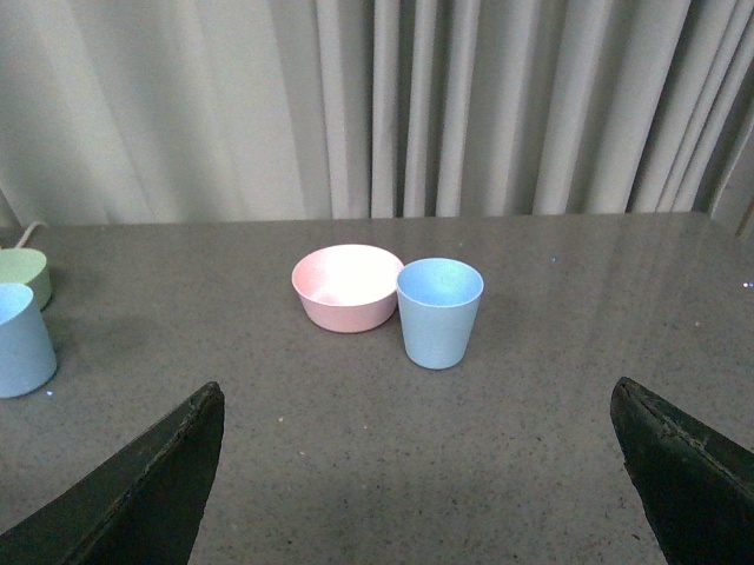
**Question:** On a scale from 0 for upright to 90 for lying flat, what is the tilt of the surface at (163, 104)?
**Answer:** 5°

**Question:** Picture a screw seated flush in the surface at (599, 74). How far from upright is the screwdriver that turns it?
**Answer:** 87°

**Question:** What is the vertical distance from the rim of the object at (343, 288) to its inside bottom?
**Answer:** 4 centimetres

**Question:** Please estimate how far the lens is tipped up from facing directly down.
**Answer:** 58°

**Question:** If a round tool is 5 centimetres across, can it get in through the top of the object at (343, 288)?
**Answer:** yes

